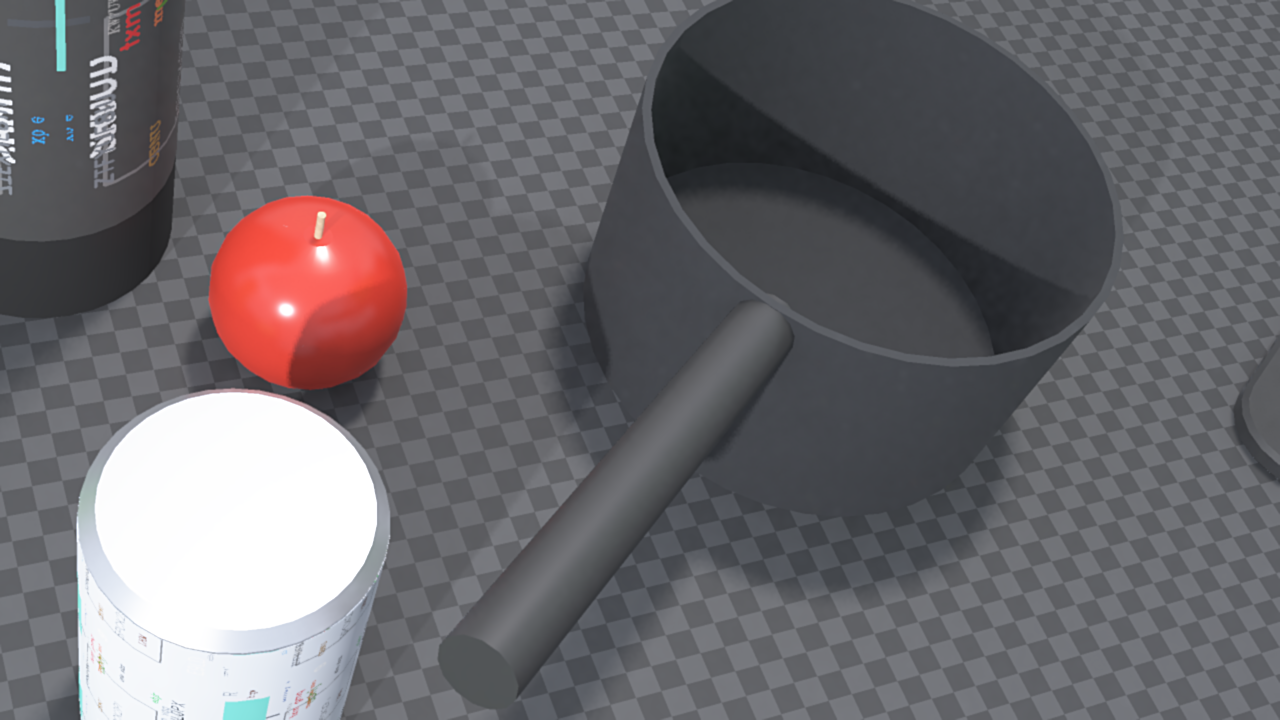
Given the pot at (842, 220) and the can at (226, 562), return the one farther from the camera.
(A) the can
(B) the pot
Answer: B
At what distance from the camera does the spot at (32, 406) appear?
(A) 529 mm
(B) 264 mm
Answer: A
how much further back is the spot at (902, 181) compared to the spot at (151, 45)
(A) 839 mm
(B) 506 mm
(C) 184 mm
(D) 305 mm
Answer: C
I need to know: is the spot at (330, 574) nearer the camera than the spot at (1054, 20) is?
(A) No
(B) Yes
Answer: B
What distance separates the spot at (280, 352) from the camera?
(A) 306 mm
(B) 890 mm
(C) 522 mm
(D) 1520 mm
Answer: C
Check whether the distance from the camera to the spot at (445, 627) is below 210 mm.
(A) Yes
(B) No
Answer: B
Let me check the distance from the pot at (842, 220) to the can at (226, 562).
(A) 179 mm
(B) 649 mm
(C) 341 mm
Answer: C
